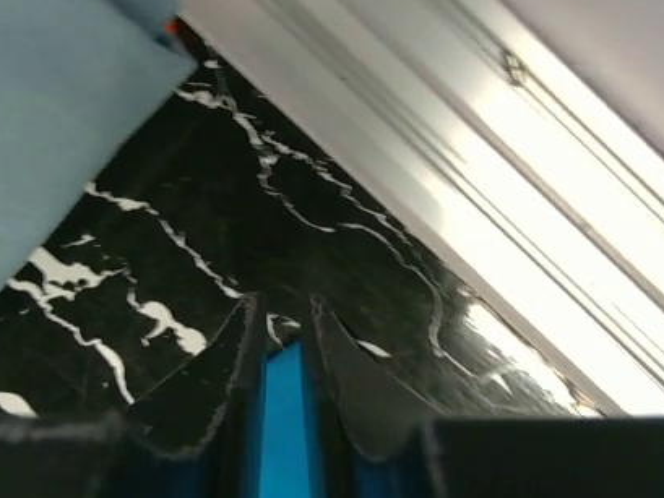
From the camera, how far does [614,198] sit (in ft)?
0.658

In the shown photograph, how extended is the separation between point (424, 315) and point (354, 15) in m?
0.096

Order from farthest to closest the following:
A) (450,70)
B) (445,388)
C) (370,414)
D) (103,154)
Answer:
(445,388) > (450,70) > (103,154) > (370,414)

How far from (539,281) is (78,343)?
0.517 feet

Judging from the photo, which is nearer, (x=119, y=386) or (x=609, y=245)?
(x=609, y=245)

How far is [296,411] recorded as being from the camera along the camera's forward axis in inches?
8.49

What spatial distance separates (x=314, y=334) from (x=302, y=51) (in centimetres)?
10.7

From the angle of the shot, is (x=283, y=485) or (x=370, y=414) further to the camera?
(x=283, y=485)

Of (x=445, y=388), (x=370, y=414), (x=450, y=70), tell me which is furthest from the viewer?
(x=445, y=388)

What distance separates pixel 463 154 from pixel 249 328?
10.4cm

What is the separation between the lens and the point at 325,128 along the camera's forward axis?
19.8 centimetres

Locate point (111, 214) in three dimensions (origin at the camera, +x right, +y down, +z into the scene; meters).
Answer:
(-0.074, -0.011, 0.209)

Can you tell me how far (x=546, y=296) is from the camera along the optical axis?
0.204 meters

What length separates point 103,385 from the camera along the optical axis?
0.737ft

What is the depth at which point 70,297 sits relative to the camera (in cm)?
21.8

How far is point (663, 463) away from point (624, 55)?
0.182 metres

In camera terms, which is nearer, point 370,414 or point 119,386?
point 370,414

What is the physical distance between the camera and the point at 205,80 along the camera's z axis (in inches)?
7.72

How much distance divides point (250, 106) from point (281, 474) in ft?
0.410

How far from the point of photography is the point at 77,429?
1.32 inches

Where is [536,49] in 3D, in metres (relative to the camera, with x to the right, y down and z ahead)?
(0.061, -0.059, 0.191)

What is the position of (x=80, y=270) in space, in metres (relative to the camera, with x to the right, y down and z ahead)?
(-0.087, 0.007, 0.215)

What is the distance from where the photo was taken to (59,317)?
0.220 m
